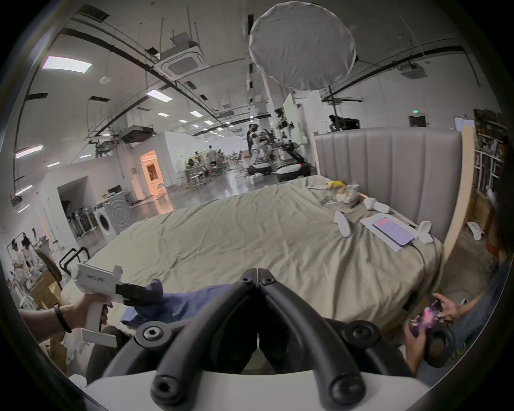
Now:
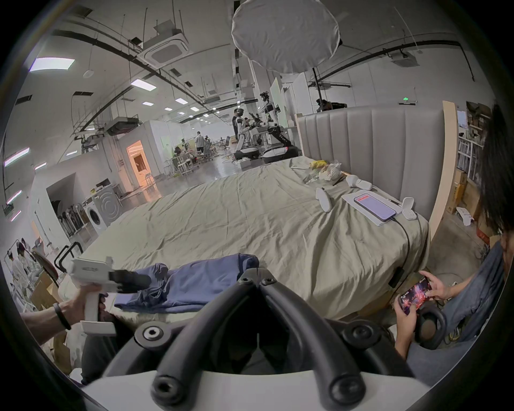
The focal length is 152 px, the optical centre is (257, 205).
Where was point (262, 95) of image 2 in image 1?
[276, 111]
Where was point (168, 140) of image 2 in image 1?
[182, 152]
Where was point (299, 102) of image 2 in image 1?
[313, 118]
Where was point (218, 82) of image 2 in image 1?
[233, 96]
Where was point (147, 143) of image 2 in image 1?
[161, 153]
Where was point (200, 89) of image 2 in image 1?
[215, 103]
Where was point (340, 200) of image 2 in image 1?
[359, 225]
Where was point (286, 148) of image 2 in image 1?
[299, 165]
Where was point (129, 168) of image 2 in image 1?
[141, 176]
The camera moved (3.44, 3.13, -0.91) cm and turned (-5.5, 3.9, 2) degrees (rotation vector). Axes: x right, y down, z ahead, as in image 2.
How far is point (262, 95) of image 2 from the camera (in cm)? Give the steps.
Match in image 1: (276, 111)
Lens distortion: too large to triangulate
Estimated depth ~ 244.7 cm
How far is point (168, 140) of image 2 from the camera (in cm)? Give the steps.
Match in image 1: (182, 152)
Lens distortion: too large to triangulate
Estimated depth ~ 659.3 cm
